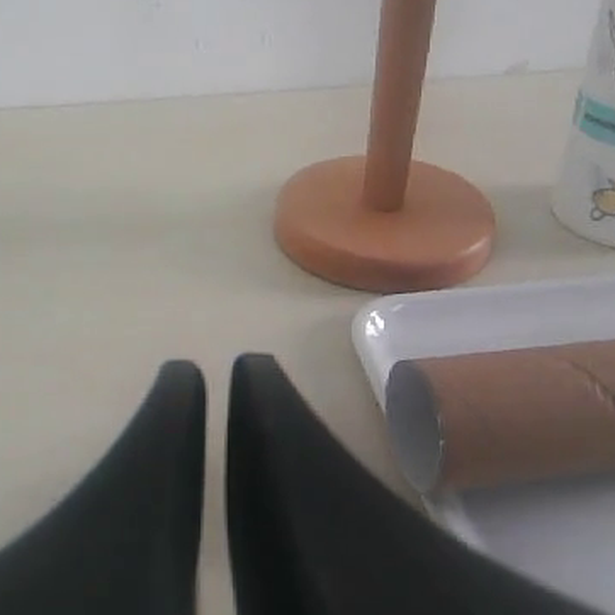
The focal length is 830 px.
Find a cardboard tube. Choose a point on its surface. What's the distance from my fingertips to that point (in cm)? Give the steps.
Where the fingertips would meet: pixel (227, 455), depth ≈ 12.0 cm
Cardboard tube: pixel (515, 415), depth ≈ 30.5 cm
Ahead = object depth - fingertip depth = 30.5 - 12.0 = 18.5 cm
Right of the fingertips ≈ 10.7 cm
Down from the fingertips ≈ 3.4 cm
Straight-line distance = sqrt(ahead^2 + right^2 + down^2) = sqrt(18.5^2 + 10.7^2 + 3.4^2) = 21.6 cm
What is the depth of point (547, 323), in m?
0.432
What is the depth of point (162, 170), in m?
0.582
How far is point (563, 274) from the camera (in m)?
0.467
